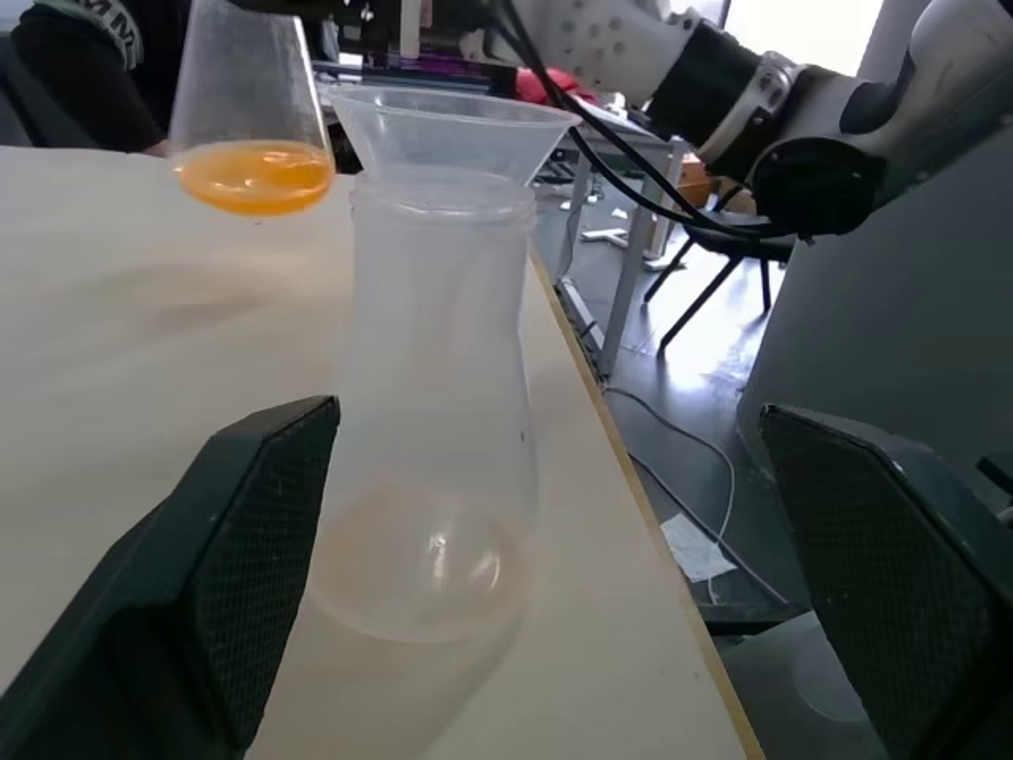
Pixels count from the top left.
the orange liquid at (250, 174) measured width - 3.6 cm.
